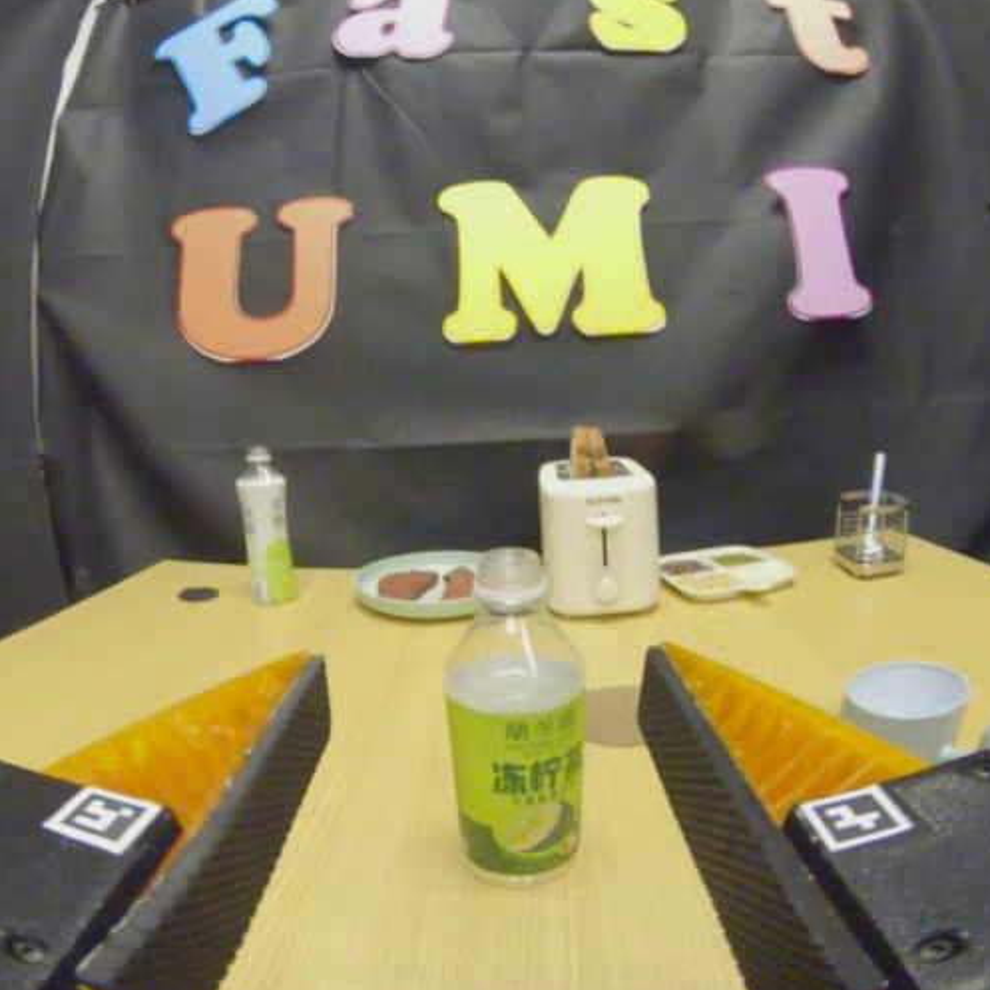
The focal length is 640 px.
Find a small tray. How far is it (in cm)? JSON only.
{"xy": [718, 572], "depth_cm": 70.4}
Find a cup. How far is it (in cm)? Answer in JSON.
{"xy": [903, 696], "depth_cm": 26.4}
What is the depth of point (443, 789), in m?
0.32
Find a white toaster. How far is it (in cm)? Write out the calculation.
Position in the image: (602, 512)
Edges: (543, 539), (657, 533)
Span in the image = sqrt((657 - 543)^2 + (539 - 533)^2) = 114 px
Physical span: about 11.7 cm
Distance from the camera = focal length * physical span / span in the image = 640 * 11.7 / 114 = 65.7 cm
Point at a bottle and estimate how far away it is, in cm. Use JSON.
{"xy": [514, 666], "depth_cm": 22.9}
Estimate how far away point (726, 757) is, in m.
0.09
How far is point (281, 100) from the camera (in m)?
0.95
